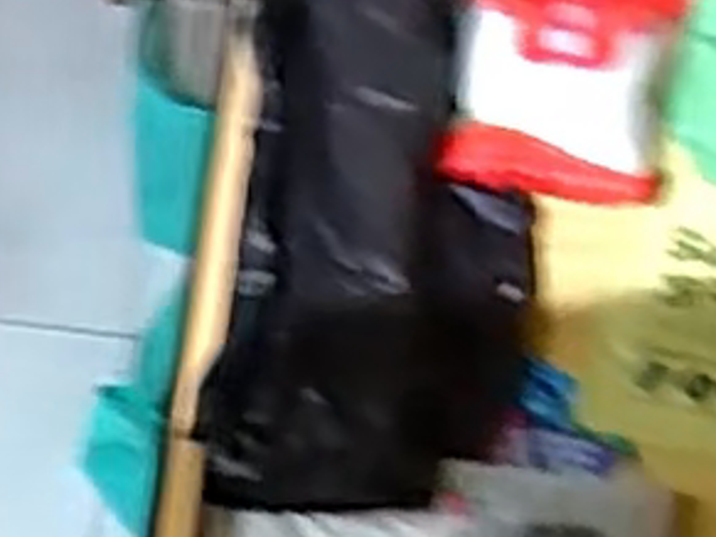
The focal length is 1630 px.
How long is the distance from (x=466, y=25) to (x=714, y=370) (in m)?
0.261

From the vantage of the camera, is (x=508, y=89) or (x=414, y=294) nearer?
(x=414, y=294)

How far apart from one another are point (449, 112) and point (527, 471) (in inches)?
9.41

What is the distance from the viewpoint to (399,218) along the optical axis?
3.024 feet

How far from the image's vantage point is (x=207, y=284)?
87.2 cm

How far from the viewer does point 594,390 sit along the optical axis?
0.896 m

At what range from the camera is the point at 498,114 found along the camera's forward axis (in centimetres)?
98.4

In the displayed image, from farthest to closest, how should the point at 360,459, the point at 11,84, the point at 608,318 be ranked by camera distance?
the point at 11,84 → the point at 608,318 → the point at 360,459

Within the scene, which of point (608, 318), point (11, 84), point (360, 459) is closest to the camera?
point (360, 459)

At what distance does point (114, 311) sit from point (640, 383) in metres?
0.816

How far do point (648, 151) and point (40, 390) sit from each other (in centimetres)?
78.7

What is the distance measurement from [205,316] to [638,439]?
240 millimetres

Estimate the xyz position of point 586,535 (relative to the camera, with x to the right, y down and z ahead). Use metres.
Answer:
(0.115, 0.135, 0.831)

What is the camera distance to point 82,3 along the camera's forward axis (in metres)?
1.838

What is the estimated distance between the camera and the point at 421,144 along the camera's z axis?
37.63 inches

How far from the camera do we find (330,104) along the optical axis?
0.949 m

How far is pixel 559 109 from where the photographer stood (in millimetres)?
977

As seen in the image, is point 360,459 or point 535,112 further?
point 535,112

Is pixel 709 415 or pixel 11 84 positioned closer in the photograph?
pixel 709 415

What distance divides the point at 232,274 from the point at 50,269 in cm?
79.7

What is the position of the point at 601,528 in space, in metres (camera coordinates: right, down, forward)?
(0.123, 0.132, 0.834)

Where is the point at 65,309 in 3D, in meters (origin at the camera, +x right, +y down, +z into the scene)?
(-0.293, 0.041, 1.617)

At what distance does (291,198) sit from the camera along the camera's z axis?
0.911m
